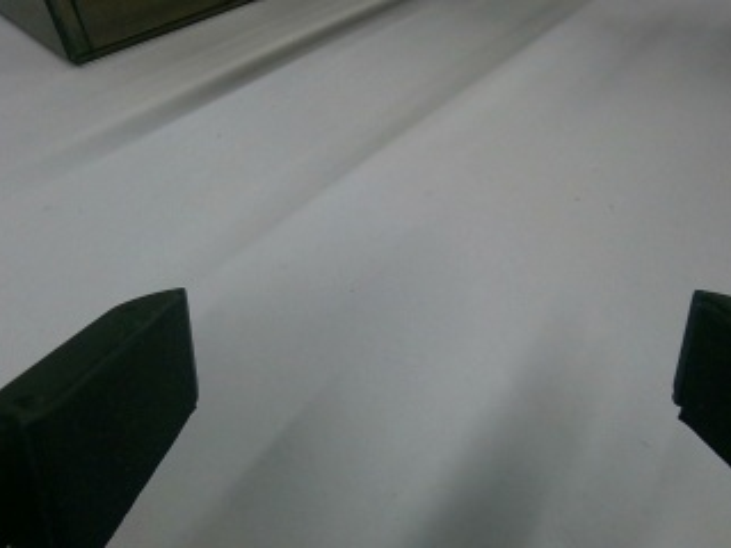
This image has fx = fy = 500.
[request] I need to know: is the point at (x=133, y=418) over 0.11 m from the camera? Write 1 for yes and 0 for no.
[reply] 0
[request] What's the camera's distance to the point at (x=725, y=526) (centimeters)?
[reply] 11.3
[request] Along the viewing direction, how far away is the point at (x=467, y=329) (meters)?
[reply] 0.143
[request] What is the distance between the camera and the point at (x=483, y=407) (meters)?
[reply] 0.128
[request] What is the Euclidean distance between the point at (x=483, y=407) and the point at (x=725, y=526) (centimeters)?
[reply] 6.2
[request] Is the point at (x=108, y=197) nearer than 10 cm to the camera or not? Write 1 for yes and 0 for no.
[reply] 0
